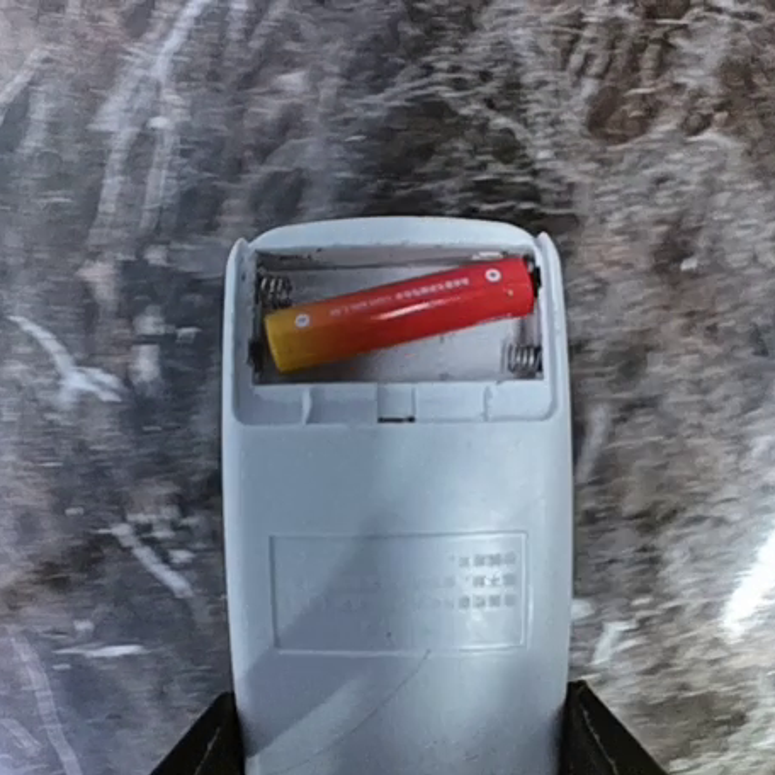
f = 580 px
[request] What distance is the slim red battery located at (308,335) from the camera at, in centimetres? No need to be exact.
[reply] Roughly 9 cm from the viewpoint.
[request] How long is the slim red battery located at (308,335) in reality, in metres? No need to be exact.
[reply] I'd put the slim red battery located at (308,335) at 0.04 m.
